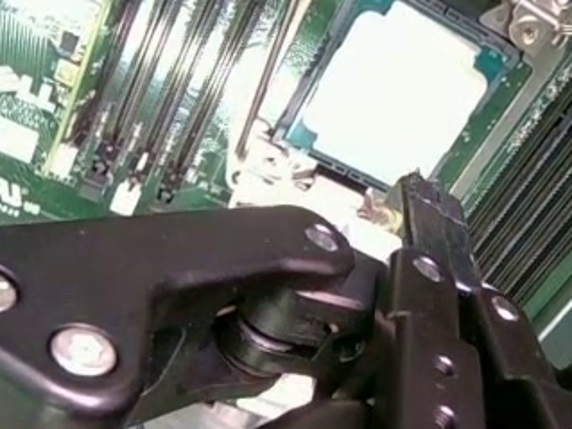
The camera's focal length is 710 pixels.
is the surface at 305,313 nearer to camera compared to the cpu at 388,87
Yes
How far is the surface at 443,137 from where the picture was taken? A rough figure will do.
Roughly 21 cm
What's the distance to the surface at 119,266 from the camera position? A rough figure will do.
Roughly 9 cm
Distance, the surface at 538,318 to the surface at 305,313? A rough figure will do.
Roughly 16 cm
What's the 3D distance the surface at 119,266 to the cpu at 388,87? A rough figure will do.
Roughly 13 cm
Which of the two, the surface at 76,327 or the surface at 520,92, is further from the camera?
The surface at 520,92
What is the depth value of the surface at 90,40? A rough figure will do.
Roughly 20 cm
